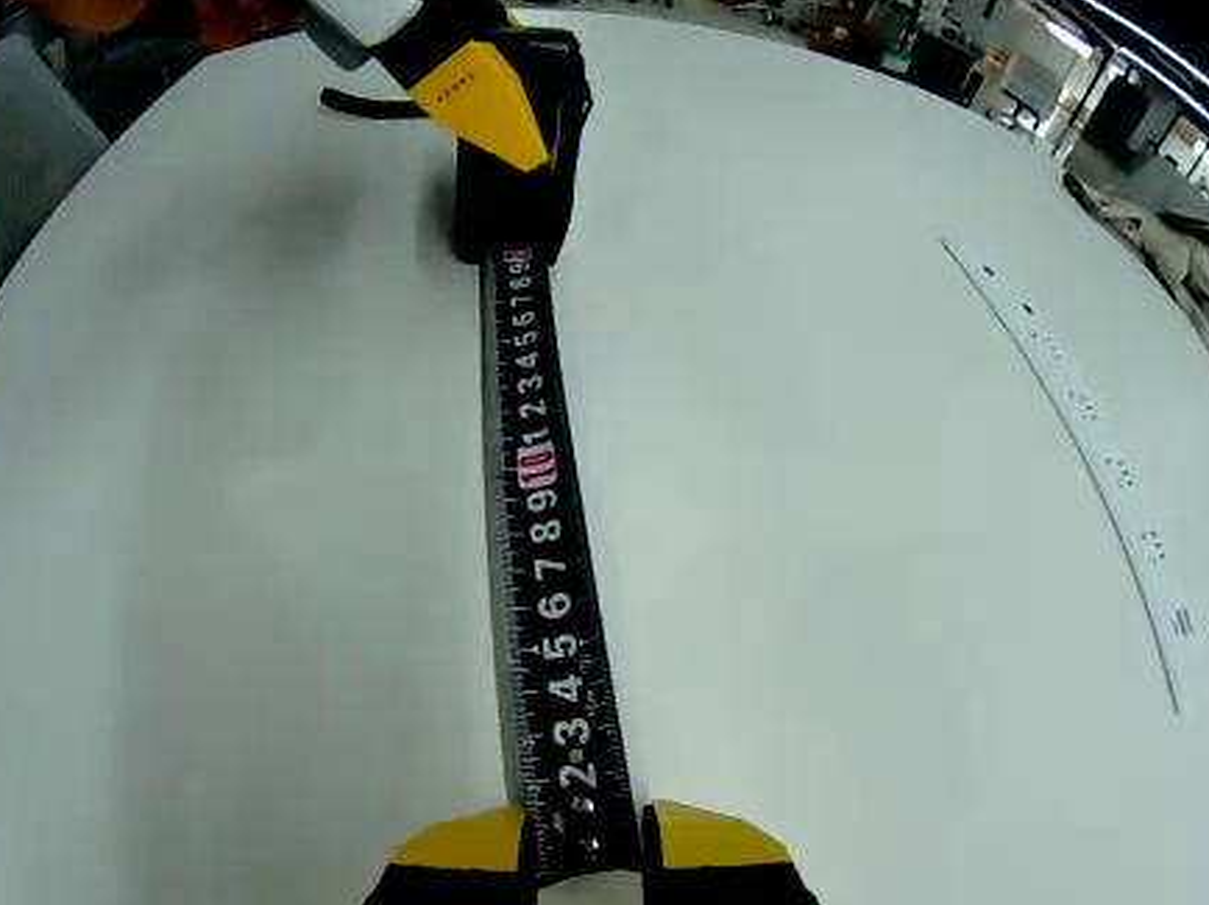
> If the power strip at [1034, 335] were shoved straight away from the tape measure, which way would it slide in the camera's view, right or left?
right
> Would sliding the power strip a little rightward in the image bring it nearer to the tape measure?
no
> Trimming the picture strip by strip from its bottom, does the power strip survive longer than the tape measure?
yes
